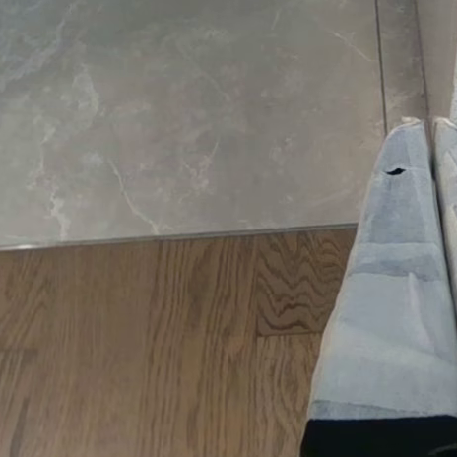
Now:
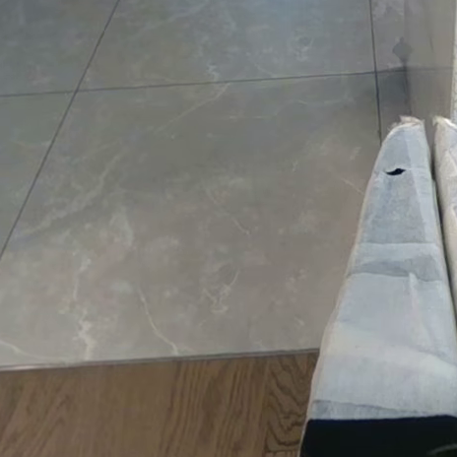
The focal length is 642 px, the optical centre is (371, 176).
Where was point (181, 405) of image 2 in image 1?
[166, 288]
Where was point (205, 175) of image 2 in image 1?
[175, 27]
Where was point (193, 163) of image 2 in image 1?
[161, 11]
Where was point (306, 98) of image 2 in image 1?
out of view
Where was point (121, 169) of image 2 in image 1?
[80, 20]
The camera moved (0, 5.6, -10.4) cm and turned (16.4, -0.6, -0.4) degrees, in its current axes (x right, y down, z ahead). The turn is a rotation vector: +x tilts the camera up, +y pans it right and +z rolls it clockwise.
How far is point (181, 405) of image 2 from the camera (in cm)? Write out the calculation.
Match in image 1: (166, 288)
Lens distortion: small
With the camera's turn undone = (166, 288) rotated by (-16.4, 0.6, 0.4) degrees = (152, 491)
Parallax in y = 491 - 405 = 86 px
Pixels from centre = 491 - 176 = 315 px
Depth = (focal length * move down - pixels from centre * move ahead) / parallax = (642 * 5.6 - 315 * (-10.4)) / 86 = (3595.2 - (-3276)) / 86 = 6871.2 / 86 = 79.9 cm
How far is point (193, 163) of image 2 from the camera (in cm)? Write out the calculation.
Match in image 1: (161, 11)
Lens distortion: small
With the camera's turn undone = (161, 11) rotated by (-16.4, 0.6, 0.4) degrees = (175, 197)
Parallax in y = 197 - 163 = 34 px
Pixels from centre = 197 - 176 = 21 px
Depth = (focal length * move down - pixels from centre * move ahead) / parallax = (642 * 5.6 - 21 * (-10.4)) / 34 = (3595.2 - (-218.4)) / 34 = 3813.6 / 34 = 112.2 cm
